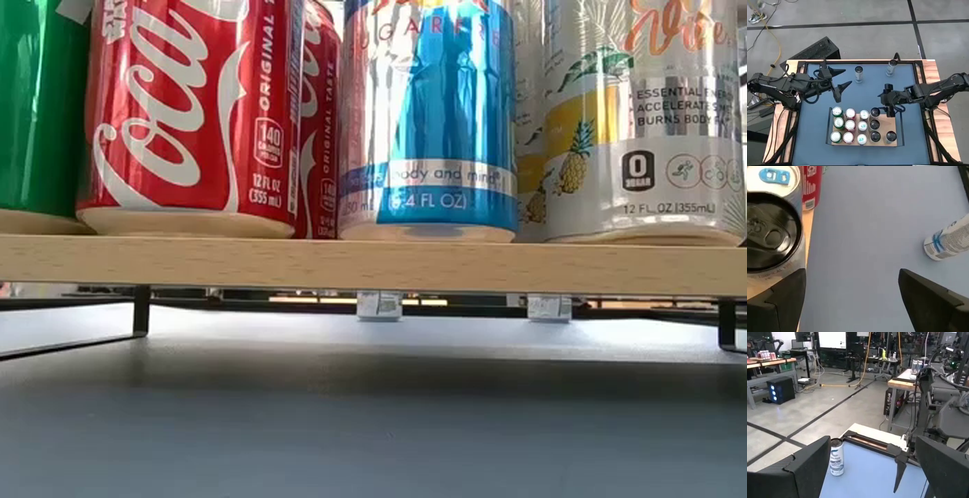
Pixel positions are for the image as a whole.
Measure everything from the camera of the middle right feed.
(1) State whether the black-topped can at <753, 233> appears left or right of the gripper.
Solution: left
